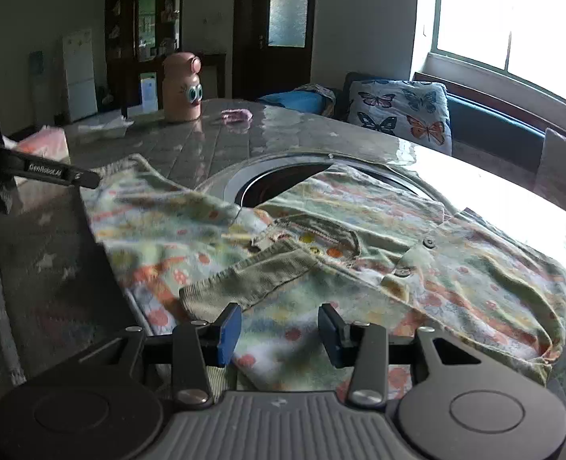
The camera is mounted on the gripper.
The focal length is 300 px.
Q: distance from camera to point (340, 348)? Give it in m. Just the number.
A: 0.09
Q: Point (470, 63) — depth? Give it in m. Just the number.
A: 1.79
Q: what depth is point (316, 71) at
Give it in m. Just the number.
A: 2.05
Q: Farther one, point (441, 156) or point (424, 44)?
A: point (424, 44)
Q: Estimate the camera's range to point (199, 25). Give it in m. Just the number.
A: 2.45
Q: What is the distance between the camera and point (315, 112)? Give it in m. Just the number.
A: 1.65
